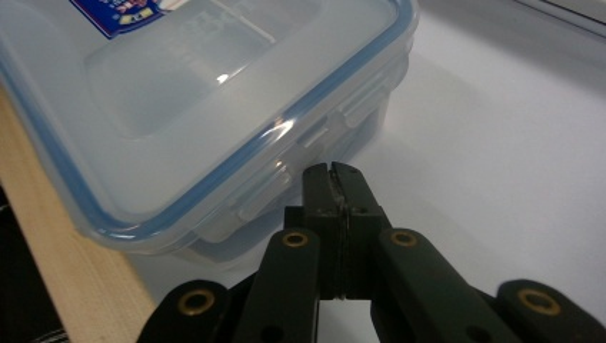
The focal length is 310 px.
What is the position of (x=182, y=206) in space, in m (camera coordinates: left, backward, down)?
(0.031, -0.080, 0.009)

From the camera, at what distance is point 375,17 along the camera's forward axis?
108 mm

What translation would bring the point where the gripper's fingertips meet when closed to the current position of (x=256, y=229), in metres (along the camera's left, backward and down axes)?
(0.029, -0.022, 0.019)

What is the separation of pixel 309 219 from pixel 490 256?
9.4cm

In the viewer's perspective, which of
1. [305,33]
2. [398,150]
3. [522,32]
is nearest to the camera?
[305,33]

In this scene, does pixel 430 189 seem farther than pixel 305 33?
Yes

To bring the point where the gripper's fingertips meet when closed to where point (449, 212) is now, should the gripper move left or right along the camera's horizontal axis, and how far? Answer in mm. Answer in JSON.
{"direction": "right", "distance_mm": 57}

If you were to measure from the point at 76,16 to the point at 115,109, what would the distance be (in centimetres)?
5.1

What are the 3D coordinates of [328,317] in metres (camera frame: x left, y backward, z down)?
(-0.010, -0.125, 0.060)

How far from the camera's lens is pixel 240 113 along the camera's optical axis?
0.308 ft

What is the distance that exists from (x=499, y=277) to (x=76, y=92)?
0.556ft

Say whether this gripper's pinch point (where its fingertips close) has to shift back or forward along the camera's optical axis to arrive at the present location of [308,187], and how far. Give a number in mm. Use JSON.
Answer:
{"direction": "back", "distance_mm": 20}

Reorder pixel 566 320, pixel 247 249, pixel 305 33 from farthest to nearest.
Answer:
pixel 247 249 → pixel 305 33 → pixel 566 320

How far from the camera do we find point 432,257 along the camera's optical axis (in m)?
0.064

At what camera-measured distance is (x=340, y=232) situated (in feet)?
0.257

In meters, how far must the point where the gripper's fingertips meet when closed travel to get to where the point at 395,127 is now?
0.068

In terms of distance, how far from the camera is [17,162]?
19.4cm

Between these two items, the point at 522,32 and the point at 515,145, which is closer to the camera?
the point at 515,145

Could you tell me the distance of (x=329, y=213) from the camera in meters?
0.080

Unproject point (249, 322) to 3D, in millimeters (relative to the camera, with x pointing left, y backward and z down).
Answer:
(8, -49, 24)

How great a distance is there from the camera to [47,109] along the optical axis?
0.323 feet

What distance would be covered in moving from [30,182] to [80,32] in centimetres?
11.8

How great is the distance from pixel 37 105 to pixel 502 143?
189 mm

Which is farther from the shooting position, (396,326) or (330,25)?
(330,25)

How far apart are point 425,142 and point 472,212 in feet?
0.130

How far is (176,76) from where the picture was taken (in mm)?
101

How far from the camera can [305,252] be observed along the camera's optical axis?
68mm
